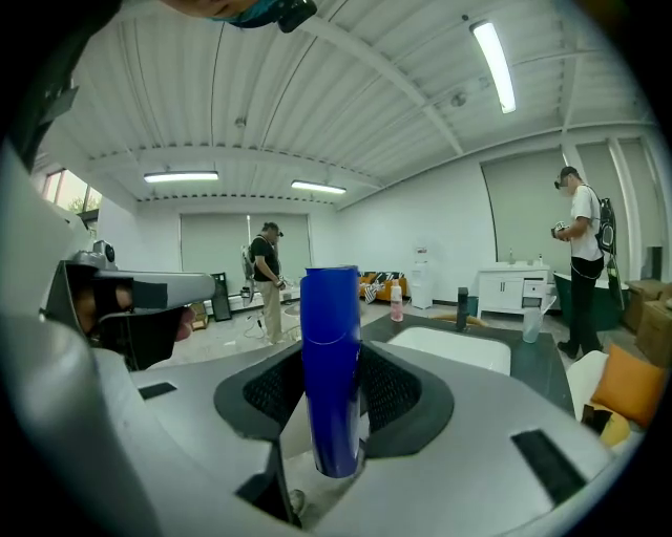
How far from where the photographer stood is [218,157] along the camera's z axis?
5.184 ft

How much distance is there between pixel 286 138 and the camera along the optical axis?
175.9cm

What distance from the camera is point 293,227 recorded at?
4.31m

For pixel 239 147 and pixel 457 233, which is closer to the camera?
pixel 239 147

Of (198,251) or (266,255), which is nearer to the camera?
(266,255)

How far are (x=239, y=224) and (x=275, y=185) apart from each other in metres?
1.38

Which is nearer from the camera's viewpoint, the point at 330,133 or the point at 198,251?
the point at 330,133

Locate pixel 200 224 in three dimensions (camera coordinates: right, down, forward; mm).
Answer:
(-3229, -960, 3005)

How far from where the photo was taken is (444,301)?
2.61m

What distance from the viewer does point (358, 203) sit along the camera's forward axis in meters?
4.19

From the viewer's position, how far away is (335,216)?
4888mm

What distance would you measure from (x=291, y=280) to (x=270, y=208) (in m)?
2.00

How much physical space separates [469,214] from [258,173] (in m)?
3.80

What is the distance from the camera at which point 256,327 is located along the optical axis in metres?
2.45

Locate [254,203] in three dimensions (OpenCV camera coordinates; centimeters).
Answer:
(-205.2, -154.8, 357.5)

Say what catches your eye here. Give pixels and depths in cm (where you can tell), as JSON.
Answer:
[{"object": "blue bottle", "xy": [332, 367], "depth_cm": 8.0}, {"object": "sink table", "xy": [546, 361]}]

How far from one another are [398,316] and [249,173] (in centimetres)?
323.3

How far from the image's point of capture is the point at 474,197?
1999mm
